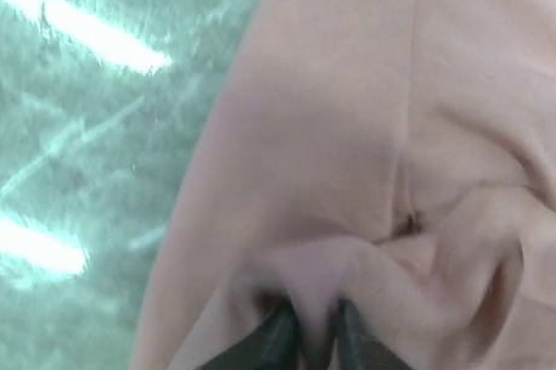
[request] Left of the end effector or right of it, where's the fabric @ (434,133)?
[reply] Pretty sure it's right.
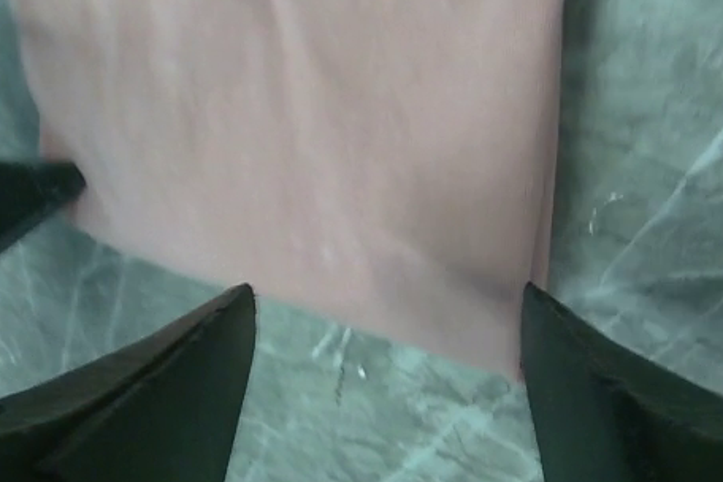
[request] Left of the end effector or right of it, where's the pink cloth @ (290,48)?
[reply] Pretty sure it's left.
